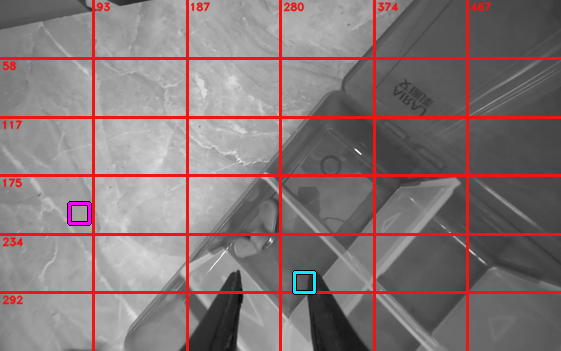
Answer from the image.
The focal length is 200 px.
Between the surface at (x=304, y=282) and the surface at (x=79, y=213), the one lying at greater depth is the surface at (x=79, y=213).
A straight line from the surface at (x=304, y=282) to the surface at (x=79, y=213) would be 22.4 cm long.
